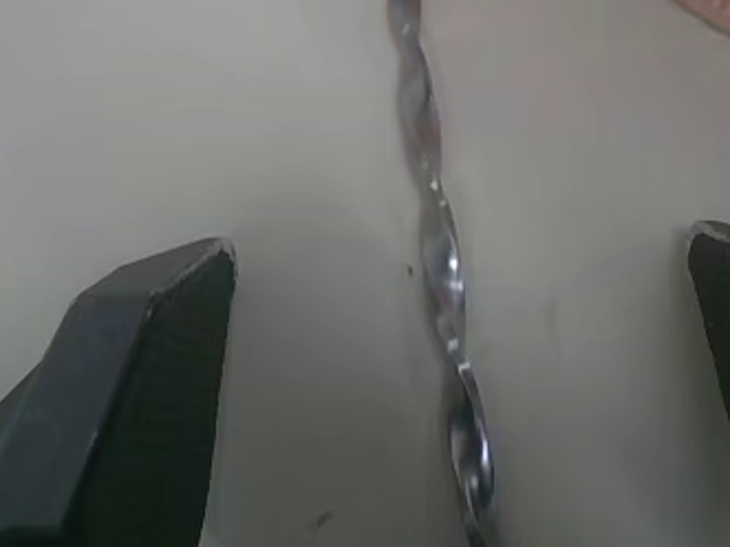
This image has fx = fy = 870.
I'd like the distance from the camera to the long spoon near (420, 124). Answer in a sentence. The estimated depth of the long spoon near (420, 124) from the camera is 0.113 m.
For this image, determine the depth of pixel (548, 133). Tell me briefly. Measured from the camera, pixel (548, 133) is 0.111 m away.
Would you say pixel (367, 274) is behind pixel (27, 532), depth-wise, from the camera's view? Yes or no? Yes
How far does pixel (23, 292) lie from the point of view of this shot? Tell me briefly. The scene depth at pixel (23, 292) is 0.107 m.
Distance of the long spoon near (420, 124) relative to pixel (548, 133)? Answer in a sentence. A straight line from pixel (548, 133) to the long spoon near (420, 124) would be 0.017 m long.
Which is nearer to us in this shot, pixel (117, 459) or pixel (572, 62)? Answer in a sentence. Weighing pixel (117, 459) against pixel (572, 62) for camera distance, the nearer is pixel (117, 459).
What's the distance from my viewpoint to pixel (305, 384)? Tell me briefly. In camera coordinates, pixel (305, 384) has a depth of 0.101 m.
